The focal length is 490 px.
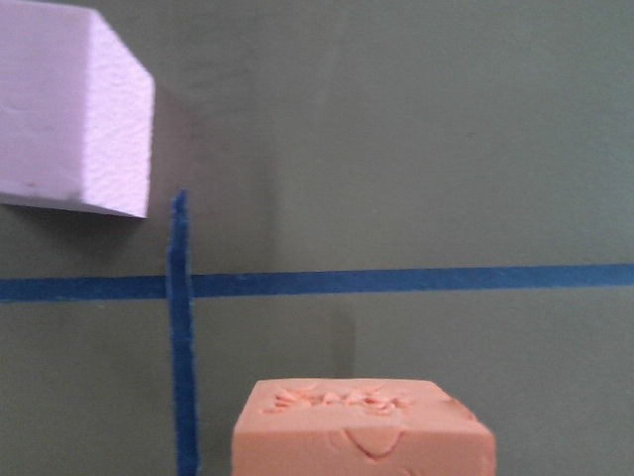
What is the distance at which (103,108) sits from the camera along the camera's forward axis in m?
0.15

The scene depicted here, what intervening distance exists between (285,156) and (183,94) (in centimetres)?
4.8

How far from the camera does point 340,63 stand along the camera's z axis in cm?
20.2

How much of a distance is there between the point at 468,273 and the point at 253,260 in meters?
0.09

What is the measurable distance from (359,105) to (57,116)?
110 mm

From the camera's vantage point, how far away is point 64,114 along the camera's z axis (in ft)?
0.44

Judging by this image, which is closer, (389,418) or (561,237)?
(389,418)

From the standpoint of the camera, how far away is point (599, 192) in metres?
0.21

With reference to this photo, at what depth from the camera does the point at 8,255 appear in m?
0.19

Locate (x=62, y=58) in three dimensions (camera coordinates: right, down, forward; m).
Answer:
(-0.083, -0.050, 0.134)

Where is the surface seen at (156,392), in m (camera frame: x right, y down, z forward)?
(-0.082, 0.062, 0.194)

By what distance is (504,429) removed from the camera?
20.8cm

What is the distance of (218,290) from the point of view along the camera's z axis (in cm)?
19.6

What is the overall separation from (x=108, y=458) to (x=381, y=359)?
116mm

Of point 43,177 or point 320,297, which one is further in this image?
point 320,297

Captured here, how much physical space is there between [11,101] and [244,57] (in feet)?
0.29

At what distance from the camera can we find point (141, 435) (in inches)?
7.61

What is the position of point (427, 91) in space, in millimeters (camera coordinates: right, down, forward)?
(29, -62, 205)

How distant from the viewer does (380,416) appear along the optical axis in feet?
0.36

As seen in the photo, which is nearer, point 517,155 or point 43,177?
point 43,177

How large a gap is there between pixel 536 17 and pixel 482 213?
0.293ft
